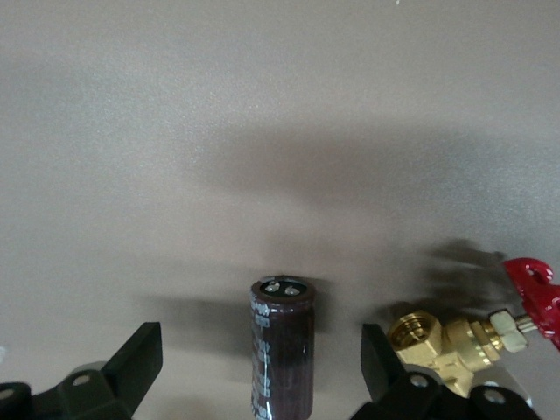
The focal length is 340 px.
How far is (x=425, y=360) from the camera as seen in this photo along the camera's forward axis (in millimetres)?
145

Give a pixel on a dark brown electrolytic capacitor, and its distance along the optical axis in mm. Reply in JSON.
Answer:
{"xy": [282, 350], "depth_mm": 145}

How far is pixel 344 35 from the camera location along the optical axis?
0.478 feet

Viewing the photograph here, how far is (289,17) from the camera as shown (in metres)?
0.14

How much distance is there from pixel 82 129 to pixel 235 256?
93 millimetres

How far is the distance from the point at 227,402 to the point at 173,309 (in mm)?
59

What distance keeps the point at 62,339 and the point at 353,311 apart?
6.04 inches

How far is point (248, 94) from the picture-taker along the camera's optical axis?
0.498 ft

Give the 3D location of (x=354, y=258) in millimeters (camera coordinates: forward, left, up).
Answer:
(163, -35, -22)

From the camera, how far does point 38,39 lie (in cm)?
15.1

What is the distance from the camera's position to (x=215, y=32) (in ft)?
0.48

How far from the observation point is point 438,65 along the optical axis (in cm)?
14.6

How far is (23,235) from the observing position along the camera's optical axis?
0.552 ft

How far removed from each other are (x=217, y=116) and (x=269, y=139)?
1.01 inches

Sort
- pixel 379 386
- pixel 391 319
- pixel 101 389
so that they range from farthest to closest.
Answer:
1. pixel 391 319
2. pixel 379 386
3. pixel 101 389

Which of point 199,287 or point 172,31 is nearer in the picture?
point 172,31

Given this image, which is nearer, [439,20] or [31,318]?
[439,20]

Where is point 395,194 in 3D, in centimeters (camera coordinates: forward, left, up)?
(15.7, -5.2, 0.9)
